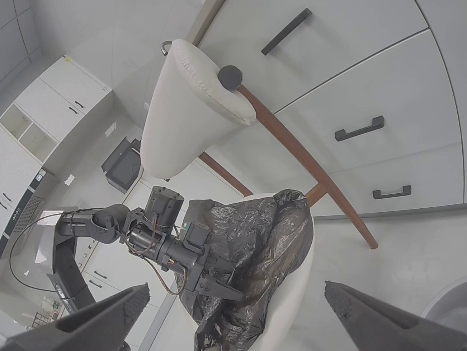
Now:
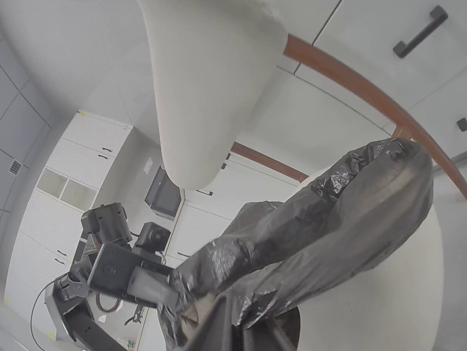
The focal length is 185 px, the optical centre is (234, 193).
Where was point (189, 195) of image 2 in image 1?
[147, 174]
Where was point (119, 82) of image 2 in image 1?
[116, 45]
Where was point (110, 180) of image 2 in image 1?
[73, 135]
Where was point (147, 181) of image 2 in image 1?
[107, 147]
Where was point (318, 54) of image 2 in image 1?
[276, 123]
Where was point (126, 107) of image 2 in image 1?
[112, 69]
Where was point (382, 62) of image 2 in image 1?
[325, 138]
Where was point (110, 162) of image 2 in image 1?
[79, 118]
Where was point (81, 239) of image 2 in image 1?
[29, 188]
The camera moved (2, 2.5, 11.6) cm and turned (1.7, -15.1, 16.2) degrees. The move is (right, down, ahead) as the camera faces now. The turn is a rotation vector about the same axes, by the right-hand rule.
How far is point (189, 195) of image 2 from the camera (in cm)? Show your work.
Match in image 1: (147, 174)
Lens distortion: too large to triangulate
Depth ~ 121.2 cm
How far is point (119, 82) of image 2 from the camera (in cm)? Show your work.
Match in image 1: (116, 45)
Lens distortion: too large to triangulate
Depth ~ 109.5 cm
